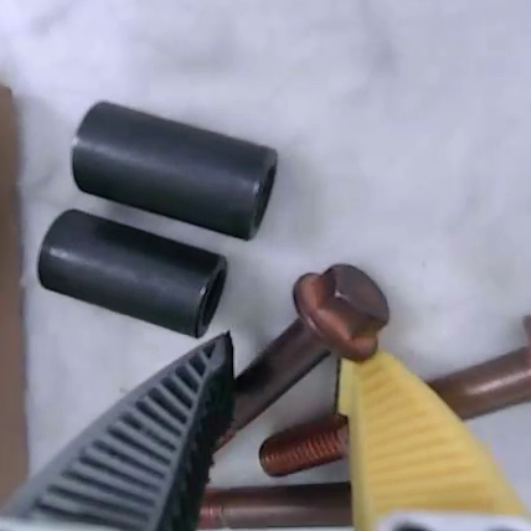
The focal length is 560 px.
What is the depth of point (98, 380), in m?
0.168
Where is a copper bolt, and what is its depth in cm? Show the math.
Location: (277, 506)
Endpoints: (274, 487), (275, 528)
Size in the image = √((275 − 274)² + (528 − 487)²) = 41 px
Actual size ≈ 1.2 cm
Distance = focal length × actual size ÷ size in the image = 560 × 1.2 ÷ 41 = 16.4 cm
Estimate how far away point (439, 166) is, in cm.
13.0
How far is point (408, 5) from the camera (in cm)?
11.7
